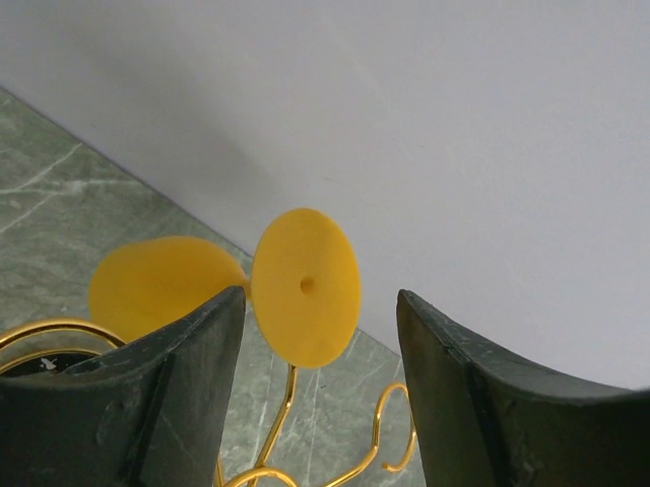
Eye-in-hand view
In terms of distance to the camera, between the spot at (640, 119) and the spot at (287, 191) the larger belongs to the spot at (287, 191).
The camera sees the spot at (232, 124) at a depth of 13.0 in.
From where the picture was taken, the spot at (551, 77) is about 8.7 in away.
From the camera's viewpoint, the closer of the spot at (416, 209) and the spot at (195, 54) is the spot at (195, 54).
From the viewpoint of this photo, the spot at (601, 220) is 12.0 in away.
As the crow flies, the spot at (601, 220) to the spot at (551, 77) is 5.7 in.
